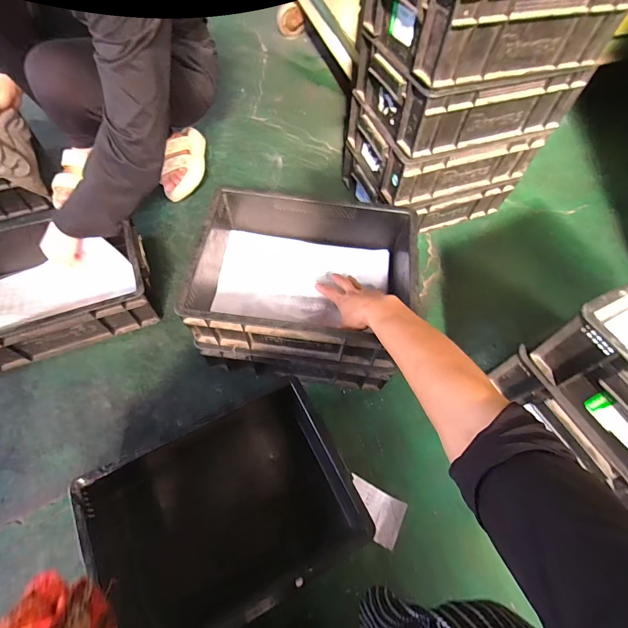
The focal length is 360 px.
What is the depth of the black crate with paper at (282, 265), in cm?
60.1
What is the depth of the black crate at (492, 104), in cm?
66.8
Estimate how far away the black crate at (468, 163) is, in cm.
77.0
